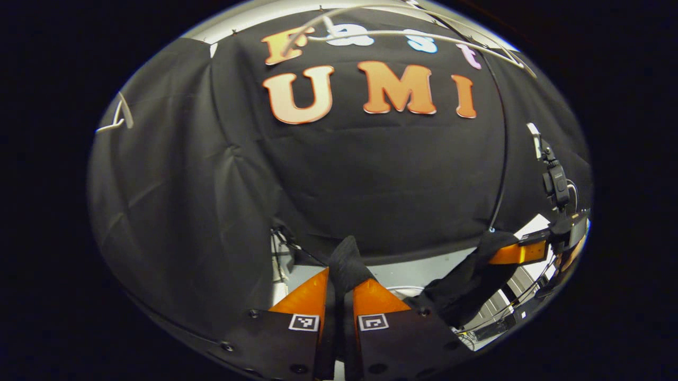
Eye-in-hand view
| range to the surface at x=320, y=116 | 69 centimeters. |
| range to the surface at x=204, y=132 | 54 centimeters. |
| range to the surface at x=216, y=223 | 59 centimeters. |
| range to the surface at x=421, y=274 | 93 centimeters. |
